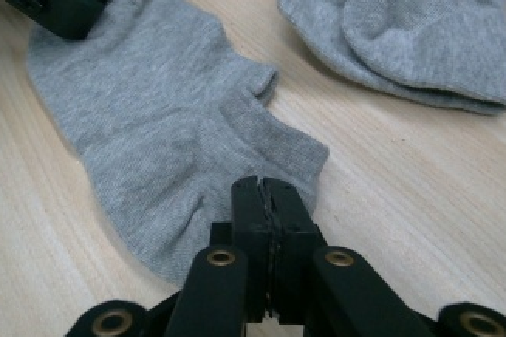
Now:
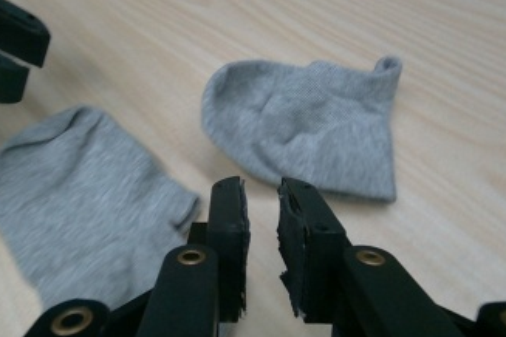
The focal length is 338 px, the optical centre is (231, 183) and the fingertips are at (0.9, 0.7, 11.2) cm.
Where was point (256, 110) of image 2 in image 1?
[334, 3]
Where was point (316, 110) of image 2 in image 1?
out of view
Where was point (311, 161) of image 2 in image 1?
[409, 57]
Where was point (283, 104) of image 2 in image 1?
out of view
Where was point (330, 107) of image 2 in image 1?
out of view
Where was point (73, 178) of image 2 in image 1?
[126, 46]
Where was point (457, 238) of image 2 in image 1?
out of view
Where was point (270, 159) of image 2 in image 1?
[359, 51]
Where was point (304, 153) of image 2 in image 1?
[398, 49]
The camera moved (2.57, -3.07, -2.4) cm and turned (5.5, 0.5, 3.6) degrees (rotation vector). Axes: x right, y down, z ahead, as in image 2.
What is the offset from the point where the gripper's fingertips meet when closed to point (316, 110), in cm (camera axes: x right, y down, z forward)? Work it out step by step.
Same point in image 1: out of view, so can't triangulate
Estimated depth ≈ 16.6 cm
Right of the camera = (x - centre x) × depth / focal length = (316 - 231) × 16.6 / 338 = 4.2 cm
Down from the camera = (y - centre y) × depth / focal length = (110 - 183) × 16.6 / 338 = -3.6 cm
From the fingertips = (right, down, depth) - fingertips = (4.2, -3.6, 16.6) - (0.9, 0.7, 11.2) = (3.3, -4.3, 5.4) cm
Would the fingertips close on that exact spot? no
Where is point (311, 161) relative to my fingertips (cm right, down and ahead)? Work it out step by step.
Same point in image 1: (409, 57)
Lens distortion: small
With the camera's turn undone = (409, 57) rotated by (-5.5, -0.5, -3.6) degrees = (393, 83)
Disparity in x = 393 - 311 = 82 px
Pixels from centre = 393 - 231 = 162 px
Depth = (focal length × move right - pixels from centre × move ahead) / disparity = (338 × 2.57 - 162 × (-2.4)) / 82 = (868.66 - (-388.8)) / 82 = 1257.46 / 82 = 15.3 cm
Right of the camera = (x - centre x) × depth / focal length = (311 - 231) × 15.3 / 338 = 3.6 cm
Down from the camera = (y - centre y) × depth / focal length = (161 - 183) × 15.3 / 338 = -1.0 cm
From the fingertips = (right, down, depth) - fingertips = (3.6, -1.0, 15.3) - (0.9, 0.7, 11.2) = (2.7, -1.7, 4.1) cm
Would the fingertips close on that exact spot? no
